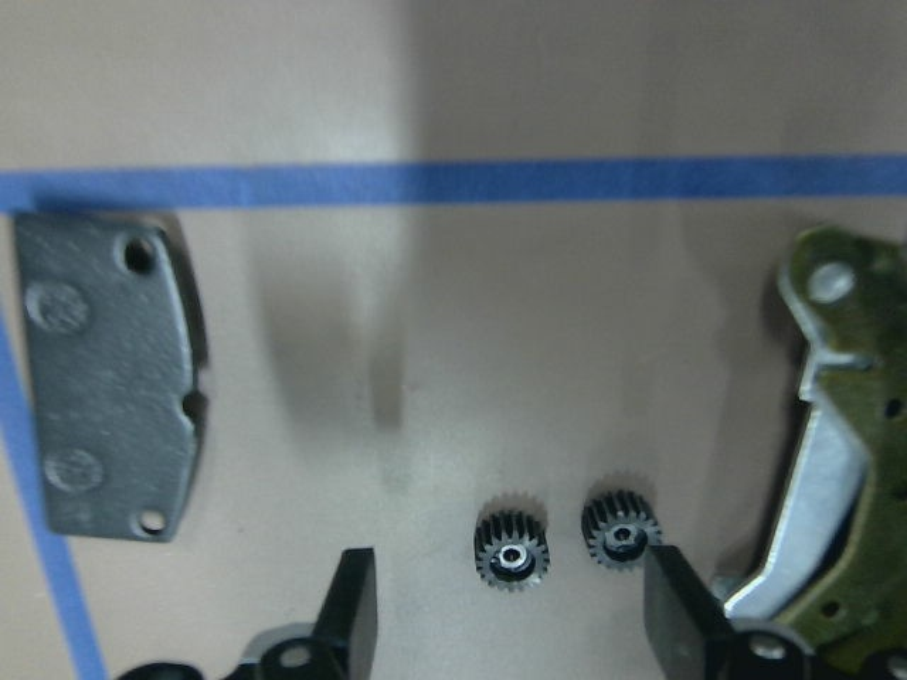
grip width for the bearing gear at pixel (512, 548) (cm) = 2.2
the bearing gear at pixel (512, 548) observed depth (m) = 0.198
